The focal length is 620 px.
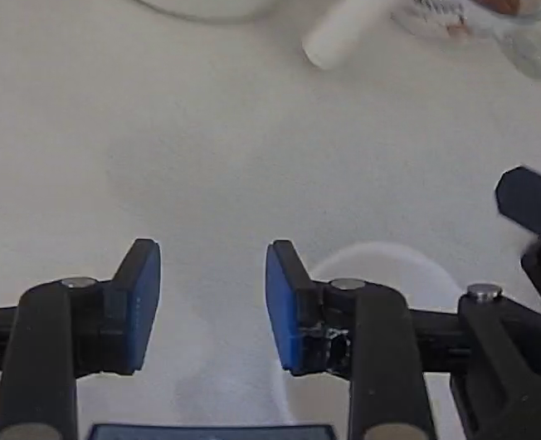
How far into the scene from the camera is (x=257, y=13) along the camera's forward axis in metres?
0.374

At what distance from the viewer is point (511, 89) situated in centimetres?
46.8

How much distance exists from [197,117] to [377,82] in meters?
0.135

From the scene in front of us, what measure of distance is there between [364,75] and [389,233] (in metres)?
0.109

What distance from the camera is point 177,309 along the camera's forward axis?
29.4 cm

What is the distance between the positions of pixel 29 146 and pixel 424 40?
29.4 centimetres

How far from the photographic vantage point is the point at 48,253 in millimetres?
275

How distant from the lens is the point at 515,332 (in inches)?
3.68

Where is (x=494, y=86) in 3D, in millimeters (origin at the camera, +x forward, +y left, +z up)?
(458, -177, 99)

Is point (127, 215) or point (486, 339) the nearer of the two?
point (486, 339)

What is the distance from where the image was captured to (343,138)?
14.66 inches

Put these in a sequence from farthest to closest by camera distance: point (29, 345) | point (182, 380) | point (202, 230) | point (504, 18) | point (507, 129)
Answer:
point (507, 129), point (504, 18), point (202, 230), point (182, 380), point (29, 345)

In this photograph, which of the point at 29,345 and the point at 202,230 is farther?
the point at 202,230

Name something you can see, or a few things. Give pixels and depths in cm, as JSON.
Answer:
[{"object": "counter", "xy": [50, 154], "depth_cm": 29.0}]

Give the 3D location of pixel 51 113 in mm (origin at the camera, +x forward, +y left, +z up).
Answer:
(297, 110, 52)

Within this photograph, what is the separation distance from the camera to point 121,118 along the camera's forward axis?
1.028ft

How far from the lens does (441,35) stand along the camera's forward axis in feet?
1.316

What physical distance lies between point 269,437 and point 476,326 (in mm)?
43
